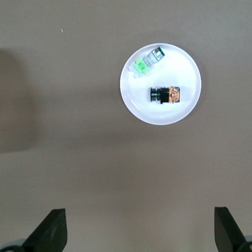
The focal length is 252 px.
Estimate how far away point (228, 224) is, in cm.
12.6
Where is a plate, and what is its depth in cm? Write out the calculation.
Location: (188, 108)
Opposite edges: (160, 43), (160, 125)
Size in the image = 125 - 43 = 82 px
True size ≈ 18.5 cm
Distance from the camera = focal length × true size / size in the image = 252 × 18.5 / 82 = 56.9 cm
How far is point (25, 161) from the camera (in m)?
0.656
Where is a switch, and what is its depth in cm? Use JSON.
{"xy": [164, 95], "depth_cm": 57.1}
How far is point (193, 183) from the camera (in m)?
0.645
